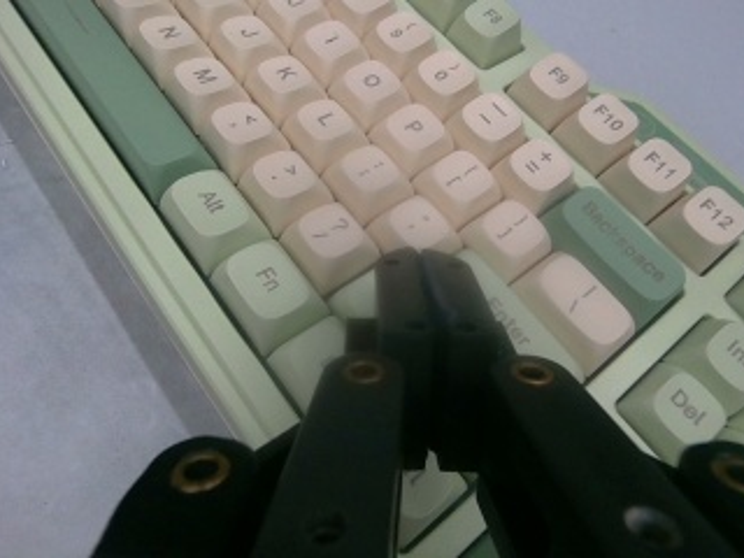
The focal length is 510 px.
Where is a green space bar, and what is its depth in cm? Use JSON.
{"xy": [149, 133], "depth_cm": 12.2}
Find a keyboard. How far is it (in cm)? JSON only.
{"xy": [289, 136], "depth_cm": 13.2}
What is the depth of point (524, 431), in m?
0.06
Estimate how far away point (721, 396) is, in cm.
11.3
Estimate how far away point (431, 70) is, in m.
0.14
